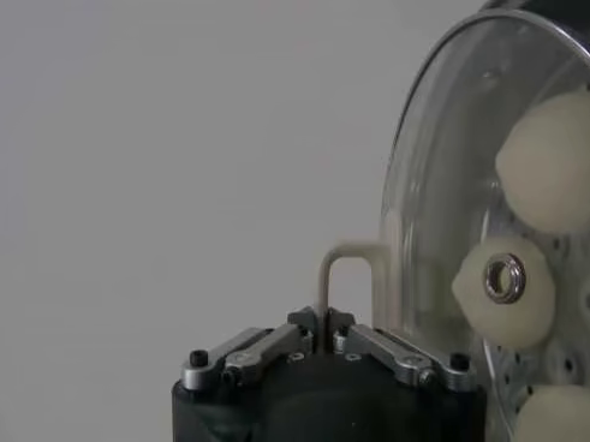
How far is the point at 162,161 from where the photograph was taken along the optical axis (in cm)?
50.6

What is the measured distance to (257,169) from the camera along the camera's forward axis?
512 millimetres

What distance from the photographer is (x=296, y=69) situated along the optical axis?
53.6 centimetres

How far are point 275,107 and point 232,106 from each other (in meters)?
0.057

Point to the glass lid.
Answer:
(439,181)

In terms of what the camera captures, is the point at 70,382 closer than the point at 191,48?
Yes

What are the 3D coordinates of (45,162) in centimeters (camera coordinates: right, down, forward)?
(-31.7, -7.4, 50.0)

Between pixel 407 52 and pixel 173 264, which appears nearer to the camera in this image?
pixel 173 264

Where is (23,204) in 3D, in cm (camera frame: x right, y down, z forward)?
(-34.1, -2.0, 49.3)

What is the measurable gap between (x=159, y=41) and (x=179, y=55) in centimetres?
3.4

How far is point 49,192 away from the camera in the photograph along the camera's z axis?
1.627 feet

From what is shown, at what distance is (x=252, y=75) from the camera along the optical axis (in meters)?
0.529

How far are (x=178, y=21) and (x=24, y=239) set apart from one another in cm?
34.6

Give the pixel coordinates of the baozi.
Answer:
(565,161)

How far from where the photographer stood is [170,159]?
0.507 metres

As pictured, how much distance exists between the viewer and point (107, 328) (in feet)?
1.577

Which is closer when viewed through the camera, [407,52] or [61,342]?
[61,342]

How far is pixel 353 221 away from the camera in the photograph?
0.514 meters

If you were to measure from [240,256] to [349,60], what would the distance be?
0.306 meters
